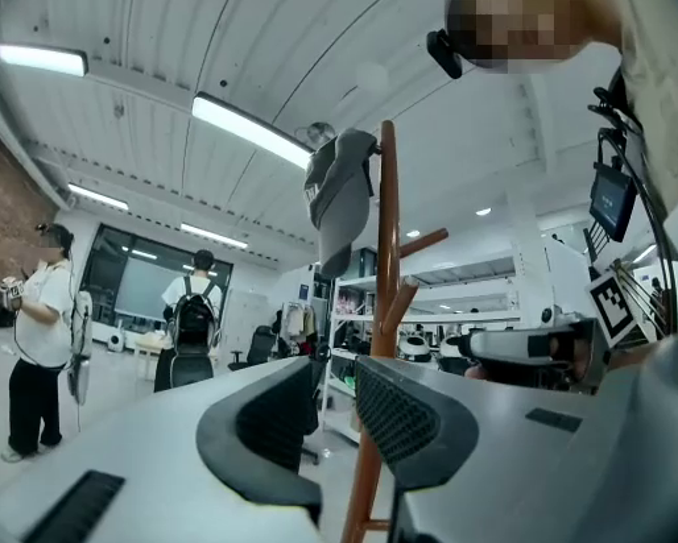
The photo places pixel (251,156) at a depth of 185 cm.
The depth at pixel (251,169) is 205 cm.
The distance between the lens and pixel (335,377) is 234 cm.
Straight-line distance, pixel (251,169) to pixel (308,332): 449 cm.
